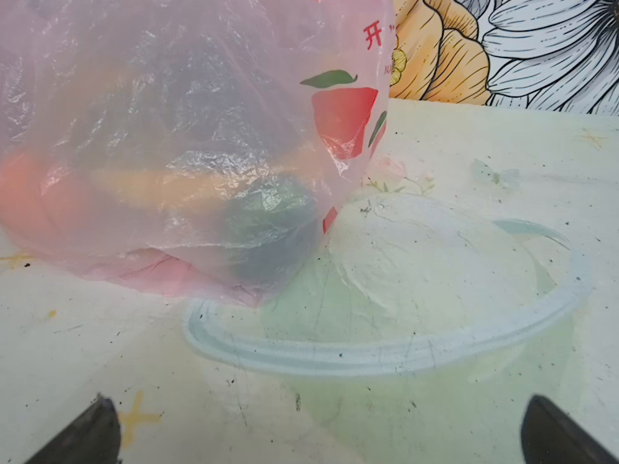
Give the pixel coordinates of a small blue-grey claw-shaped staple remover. Small blue-grey claw-shaped staple remover not found
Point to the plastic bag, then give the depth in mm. (133, 30), 232 mm
